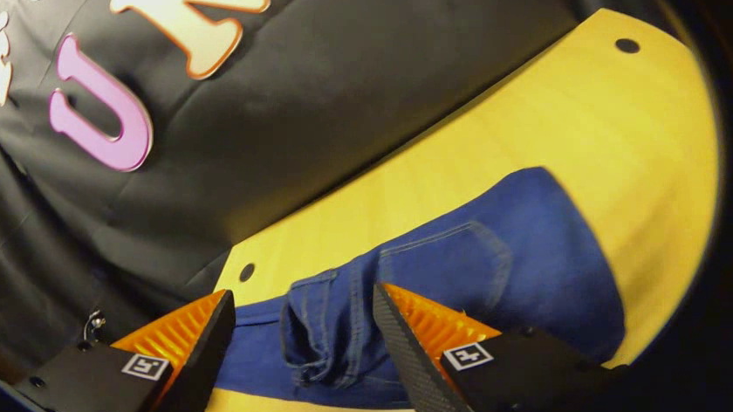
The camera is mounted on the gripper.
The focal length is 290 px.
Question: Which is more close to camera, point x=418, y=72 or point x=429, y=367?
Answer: point x=429, y=367

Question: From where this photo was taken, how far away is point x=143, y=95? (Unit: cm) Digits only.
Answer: 34

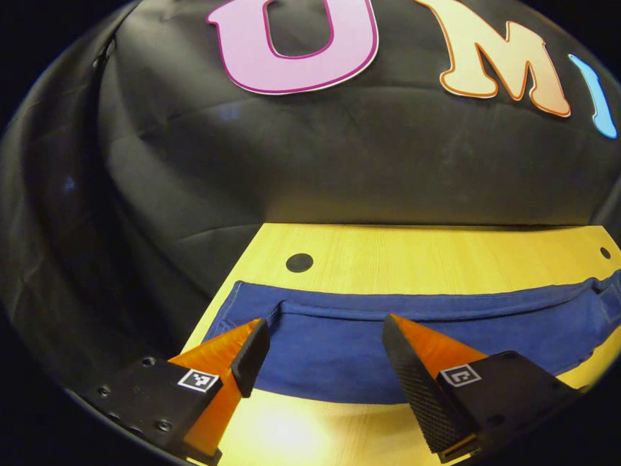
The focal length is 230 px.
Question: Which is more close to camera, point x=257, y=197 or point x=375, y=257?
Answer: point x=375, y=257

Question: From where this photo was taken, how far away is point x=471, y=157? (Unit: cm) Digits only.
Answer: 31

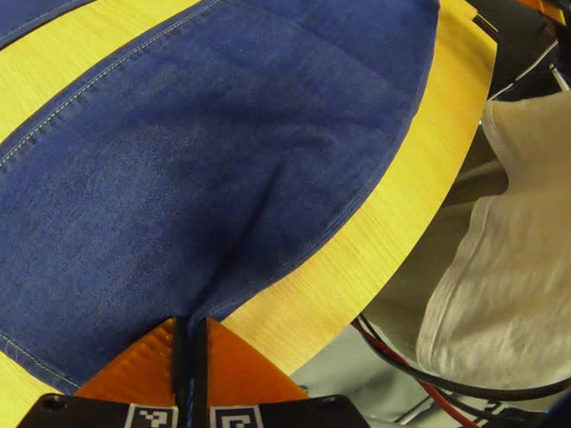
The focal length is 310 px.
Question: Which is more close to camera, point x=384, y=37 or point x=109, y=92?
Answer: point x=109, y=92

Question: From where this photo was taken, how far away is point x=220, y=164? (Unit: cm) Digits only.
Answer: 15

